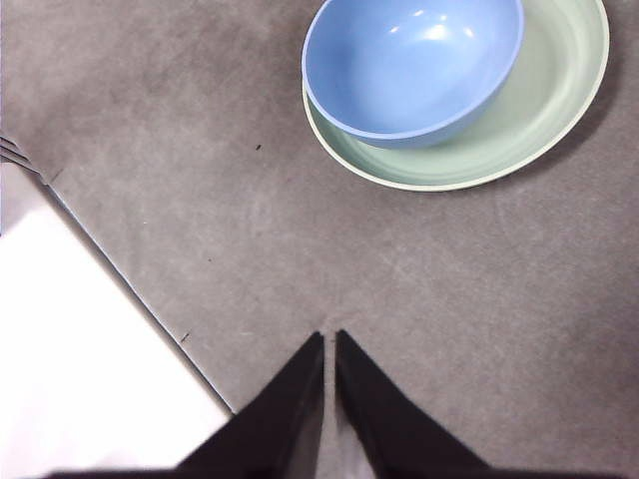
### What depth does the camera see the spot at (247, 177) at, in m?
0.360 m

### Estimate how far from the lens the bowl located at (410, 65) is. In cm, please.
33.7 cm

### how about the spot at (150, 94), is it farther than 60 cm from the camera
No

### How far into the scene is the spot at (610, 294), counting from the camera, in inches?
10.0 in

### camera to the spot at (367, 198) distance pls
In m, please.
0.322 m

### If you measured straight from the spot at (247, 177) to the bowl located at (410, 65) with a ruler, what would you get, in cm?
15.1 cm

